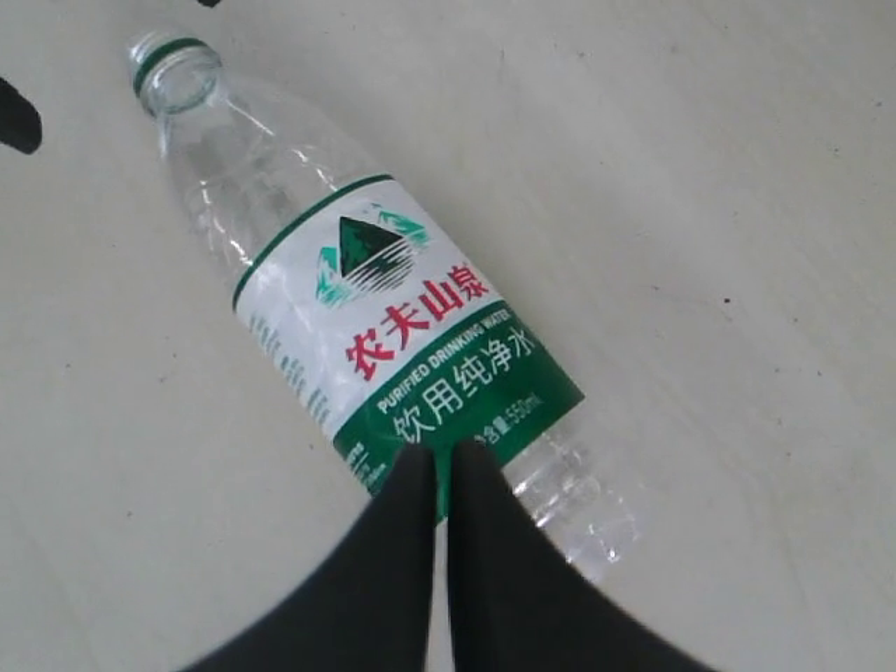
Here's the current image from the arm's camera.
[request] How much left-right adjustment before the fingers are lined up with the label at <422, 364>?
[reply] left: 0.5 centimeters
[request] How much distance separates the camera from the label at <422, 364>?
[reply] 18.4 centimeters
